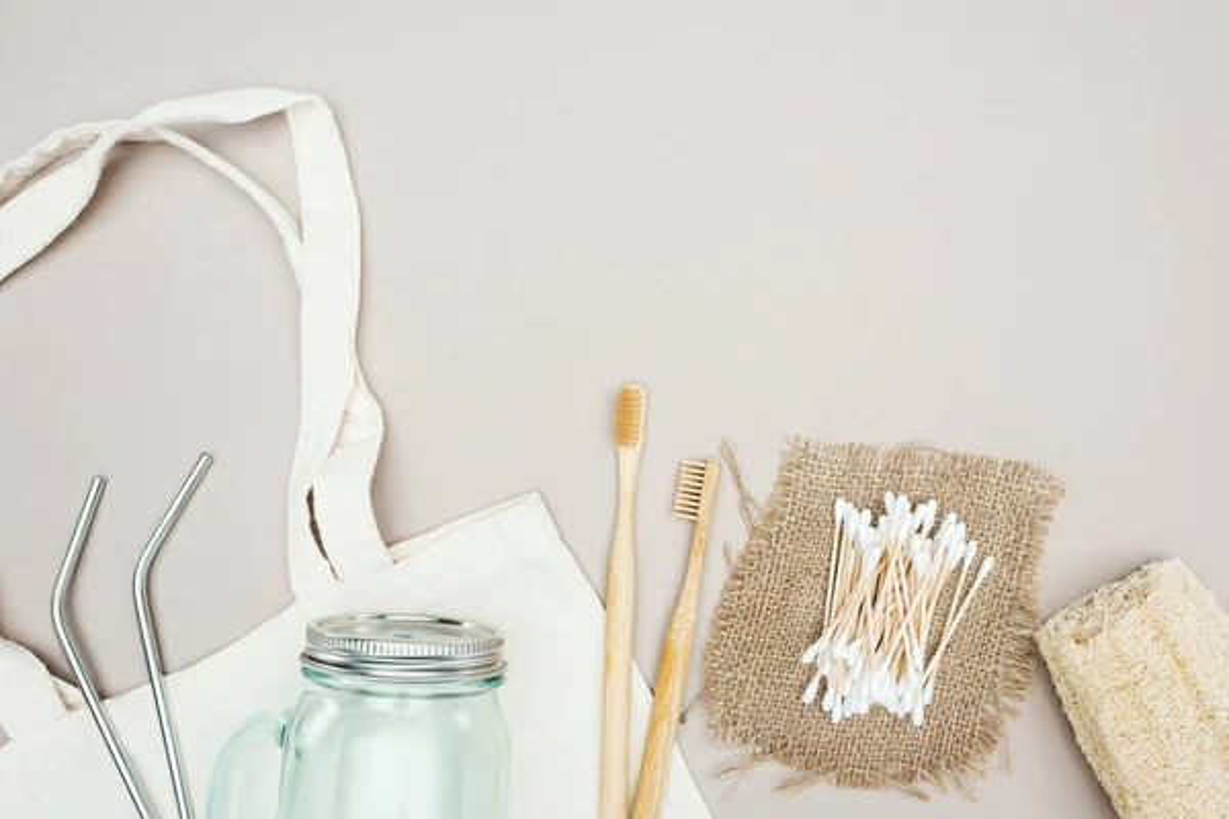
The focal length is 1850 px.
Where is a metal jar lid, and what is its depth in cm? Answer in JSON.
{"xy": [404, 648], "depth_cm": 69.8}
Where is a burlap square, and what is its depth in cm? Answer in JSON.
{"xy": [797, 607], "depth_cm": 77.9}
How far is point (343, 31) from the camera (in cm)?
79.8
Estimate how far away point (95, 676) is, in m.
0.779
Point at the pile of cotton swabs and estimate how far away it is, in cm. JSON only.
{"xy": [890, 607], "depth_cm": 76.1}
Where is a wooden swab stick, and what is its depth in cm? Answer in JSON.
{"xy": [959, 617], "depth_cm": 76.8}
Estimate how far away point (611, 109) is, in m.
0.796
